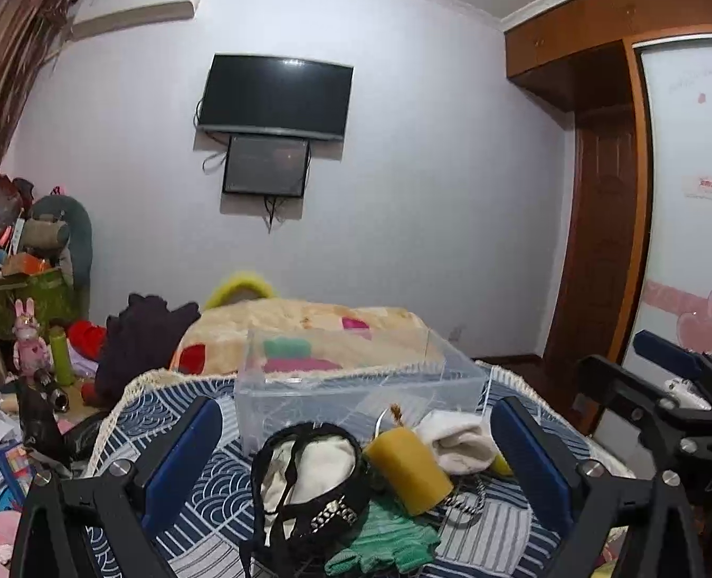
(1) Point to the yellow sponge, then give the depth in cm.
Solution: (407, 470), 19.0 centimeters
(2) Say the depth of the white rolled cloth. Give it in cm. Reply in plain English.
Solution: The camera sees the white rolled cloth at a depth of 24.0 centimeters.
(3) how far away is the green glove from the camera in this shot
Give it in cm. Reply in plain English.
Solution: The depth of the green glove is 16.1 centimeters.
